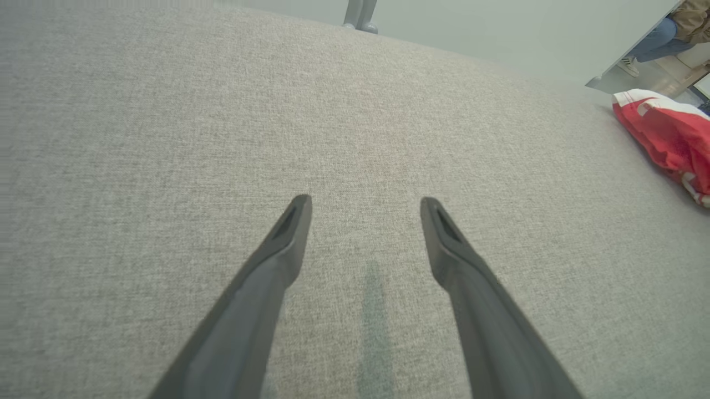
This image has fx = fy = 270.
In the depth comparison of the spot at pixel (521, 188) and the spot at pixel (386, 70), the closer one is the spot at pixel (521, 188).
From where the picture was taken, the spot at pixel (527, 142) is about 0.242 m away.
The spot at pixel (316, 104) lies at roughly 0.190 m from the camera.
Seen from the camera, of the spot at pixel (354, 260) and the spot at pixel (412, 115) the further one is the spot at pixel (412, 115).
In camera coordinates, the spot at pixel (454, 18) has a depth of 0.605 m.
